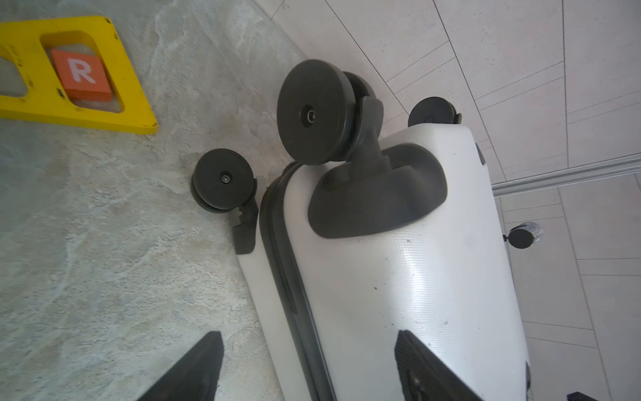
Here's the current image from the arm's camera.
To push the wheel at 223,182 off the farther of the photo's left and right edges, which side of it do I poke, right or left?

Left.

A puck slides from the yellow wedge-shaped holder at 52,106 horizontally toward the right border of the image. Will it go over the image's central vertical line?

Yes.

